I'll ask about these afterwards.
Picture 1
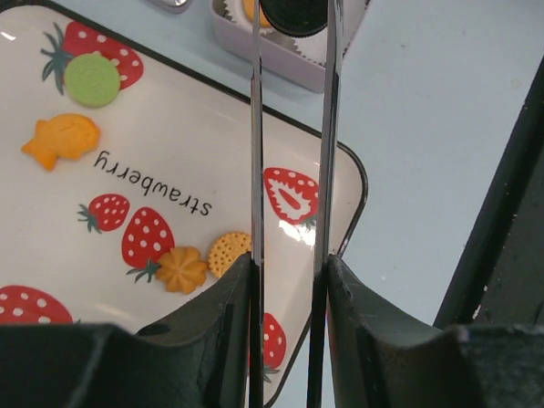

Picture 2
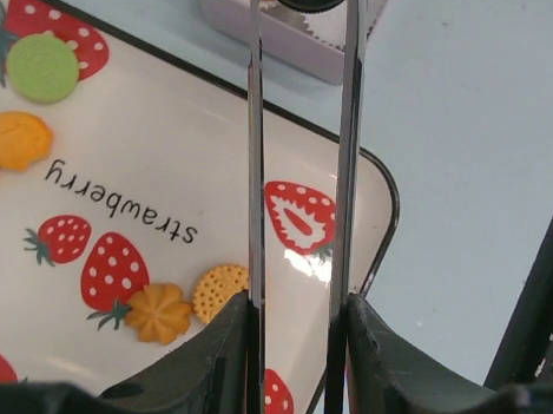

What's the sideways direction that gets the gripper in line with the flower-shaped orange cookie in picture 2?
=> left
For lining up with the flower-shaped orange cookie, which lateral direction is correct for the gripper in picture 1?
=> left
